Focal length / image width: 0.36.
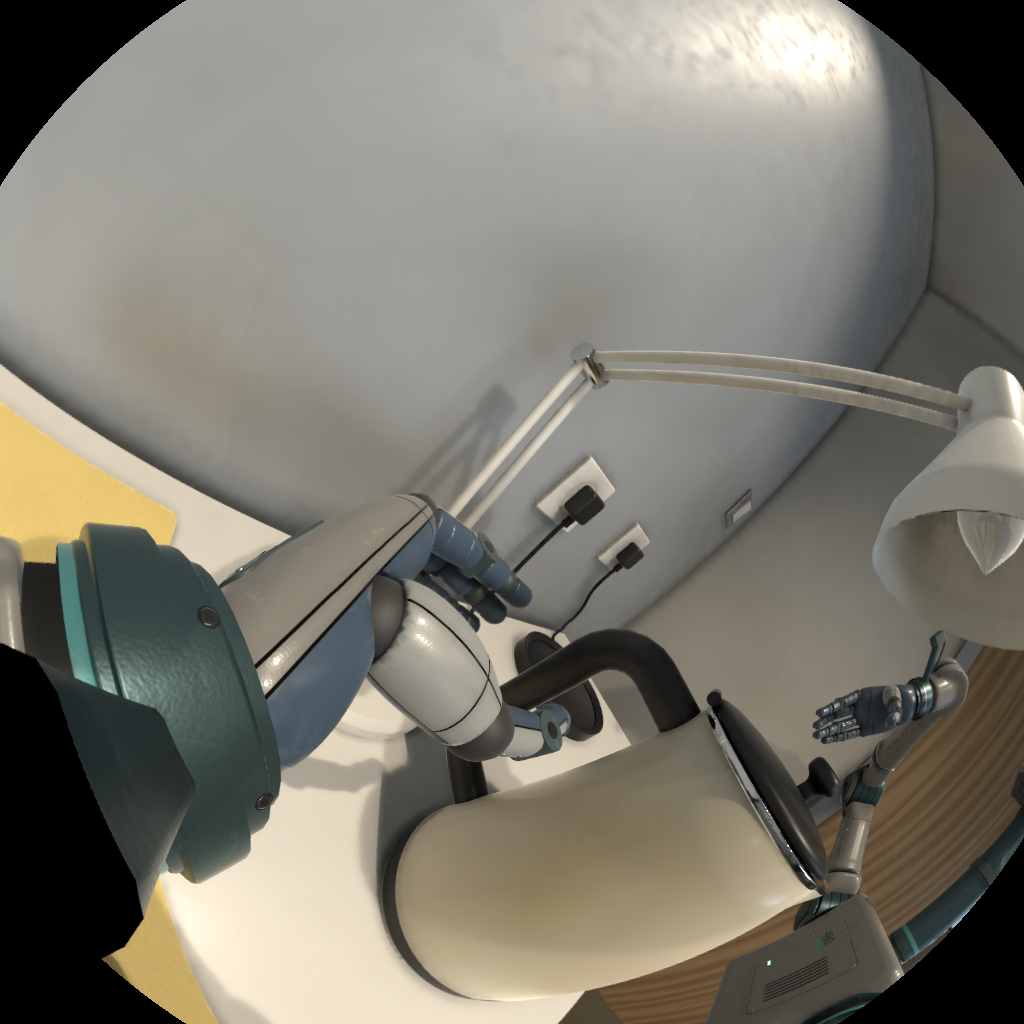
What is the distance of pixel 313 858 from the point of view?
0.11m

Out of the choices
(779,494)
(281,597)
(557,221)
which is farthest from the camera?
(779,494)

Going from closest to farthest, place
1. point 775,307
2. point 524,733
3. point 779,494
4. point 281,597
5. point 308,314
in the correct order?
point 281,597
point 524,733
point 308,314
point 775,307
point 779,494

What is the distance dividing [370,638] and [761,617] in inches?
36.36

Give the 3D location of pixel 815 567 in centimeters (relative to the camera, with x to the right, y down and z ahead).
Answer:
(73.9, 13.5, 66.9)

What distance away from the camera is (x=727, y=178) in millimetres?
210

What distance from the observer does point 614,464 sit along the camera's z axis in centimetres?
43.2

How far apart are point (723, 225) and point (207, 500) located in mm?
540

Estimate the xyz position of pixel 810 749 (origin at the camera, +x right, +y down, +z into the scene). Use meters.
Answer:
(0.674, 0.536, 0.503)

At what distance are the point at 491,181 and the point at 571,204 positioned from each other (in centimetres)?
6.6

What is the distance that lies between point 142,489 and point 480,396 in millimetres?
280

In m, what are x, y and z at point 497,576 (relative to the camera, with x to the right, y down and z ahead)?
(-0.007, 0.030, 0.169)

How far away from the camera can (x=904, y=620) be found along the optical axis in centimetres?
47.2

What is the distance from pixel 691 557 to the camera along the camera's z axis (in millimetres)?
790

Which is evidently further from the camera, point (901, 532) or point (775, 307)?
point (775, 307)

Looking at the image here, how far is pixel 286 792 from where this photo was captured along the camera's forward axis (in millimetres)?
129

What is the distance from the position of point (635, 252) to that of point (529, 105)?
0.16 meters

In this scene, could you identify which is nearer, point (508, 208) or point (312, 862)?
point (312, 862)

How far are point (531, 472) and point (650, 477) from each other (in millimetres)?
202

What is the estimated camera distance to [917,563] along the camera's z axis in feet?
0.38

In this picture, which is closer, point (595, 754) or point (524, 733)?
point (524, 733)

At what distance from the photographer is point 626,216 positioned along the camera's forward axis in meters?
0.22

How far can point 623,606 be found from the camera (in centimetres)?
79.3
